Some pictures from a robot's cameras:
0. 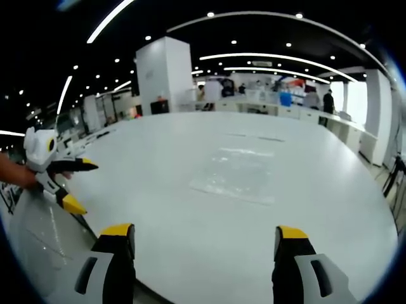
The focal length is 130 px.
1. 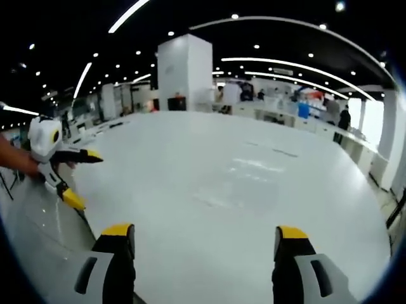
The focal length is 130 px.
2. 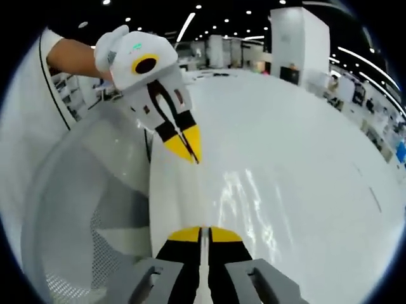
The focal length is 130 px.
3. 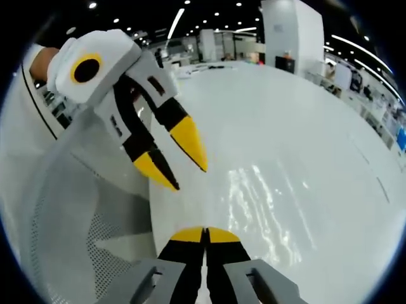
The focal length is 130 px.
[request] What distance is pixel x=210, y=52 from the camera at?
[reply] 2.900 m
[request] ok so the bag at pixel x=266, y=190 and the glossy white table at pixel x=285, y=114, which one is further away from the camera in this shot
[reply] the glossy white table
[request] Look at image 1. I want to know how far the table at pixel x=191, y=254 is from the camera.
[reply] 0.159 m
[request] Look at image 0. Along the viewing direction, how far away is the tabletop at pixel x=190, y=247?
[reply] 0.163 m
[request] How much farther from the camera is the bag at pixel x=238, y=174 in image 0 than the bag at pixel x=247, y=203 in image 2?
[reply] 0.118 m
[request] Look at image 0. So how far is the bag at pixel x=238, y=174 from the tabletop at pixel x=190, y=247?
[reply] 0.202 m
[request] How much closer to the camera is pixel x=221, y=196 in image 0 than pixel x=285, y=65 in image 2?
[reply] 1.279 m
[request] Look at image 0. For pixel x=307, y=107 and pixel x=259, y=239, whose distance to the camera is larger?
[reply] pixel x=307, y=107
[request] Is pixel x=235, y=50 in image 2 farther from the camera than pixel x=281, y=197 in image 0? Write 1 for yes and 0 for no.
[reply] 1
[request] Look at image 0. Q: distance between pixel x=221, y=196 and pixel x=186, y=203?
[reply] 0.067 m
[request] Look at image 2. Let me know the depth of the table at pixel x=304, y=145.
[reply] 0.280 m
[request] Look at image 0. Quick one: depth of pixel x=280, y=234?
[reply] 0.079 m
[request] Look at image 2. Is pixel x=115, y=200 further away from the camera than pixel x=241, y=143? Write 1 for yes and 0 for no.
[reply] 0
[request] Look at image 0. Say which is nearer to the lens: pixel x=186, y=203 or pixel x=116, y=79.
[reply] pixel x=186, y=203
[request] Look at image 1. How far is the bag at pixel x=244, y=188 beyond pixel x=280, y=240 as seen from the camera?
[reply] 0.218 m
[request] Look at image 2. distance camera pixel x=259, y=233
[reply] 0.157 m
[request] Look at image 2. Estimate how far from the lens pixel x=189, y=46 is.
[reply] 2.795 m
